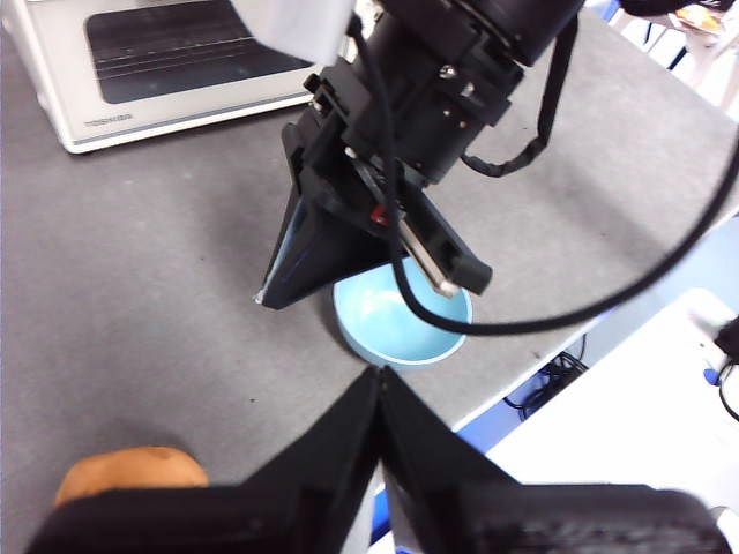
[INFO] the blue bowl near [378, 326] fingertip range: 36.5 cm
